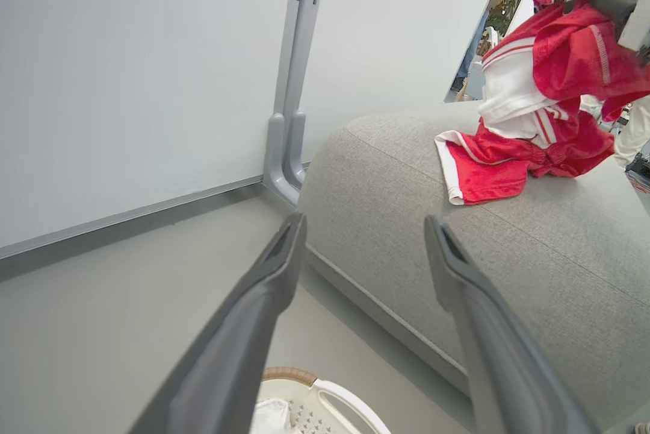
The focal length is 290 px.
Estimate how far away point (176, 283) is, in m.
0.51
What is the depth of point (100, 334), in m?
0.41
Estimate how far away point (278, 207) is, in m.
0.76
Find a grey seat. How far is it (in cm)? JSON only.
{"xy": [561, 243], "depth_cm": 33.7}
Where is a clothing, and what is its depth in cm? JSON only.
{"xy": [561, 61], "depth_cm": 33.6}
